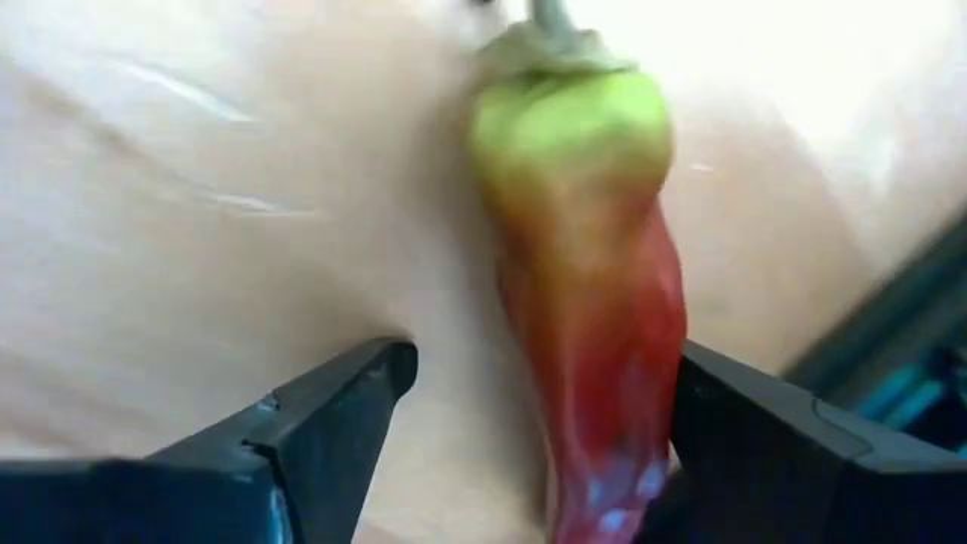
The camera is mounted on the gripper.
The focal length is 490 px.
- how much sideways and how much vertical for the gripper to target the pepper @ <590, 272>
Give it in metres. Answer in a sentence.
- Lining the jaws up with the pepper @ <590, 272> requires a translation of 0.007 m to the right and 0.027 m up.
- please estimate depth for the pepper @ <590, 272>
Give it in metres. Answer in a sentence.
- The range from the camera to the pepper @ <590, 272> is 0.083 m.
